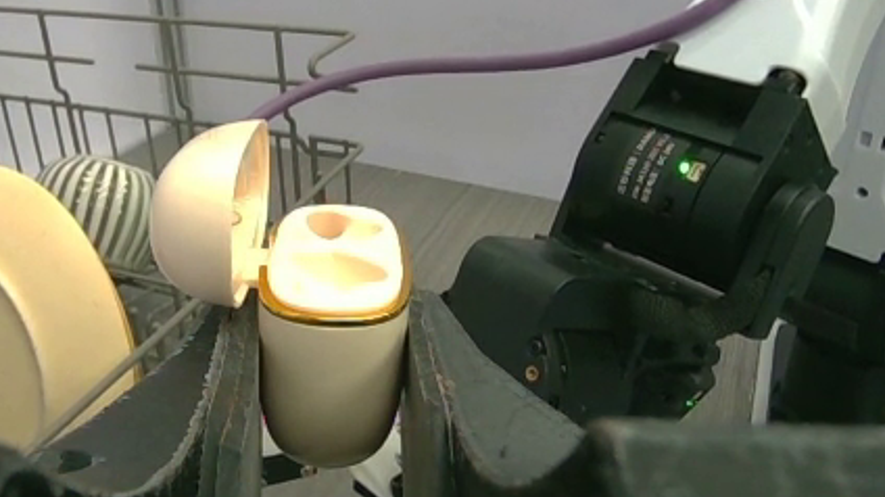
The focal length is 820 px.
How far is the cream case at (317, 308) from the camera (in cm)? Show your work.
True size ≈ 5.2 cm
Edge pixels: (202, 134), (392, 421)
Size in the image = sqrt((392 - 202)^2 + (421 - 134)^2) = 344 px
Distance = focal length * true size / size in the image = 820 * 5.2 / 344 = 12.4 cm
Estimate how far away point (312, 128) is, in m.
0.999
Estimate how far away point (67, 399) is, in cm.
36.8
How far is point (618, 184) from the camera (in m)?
0.291
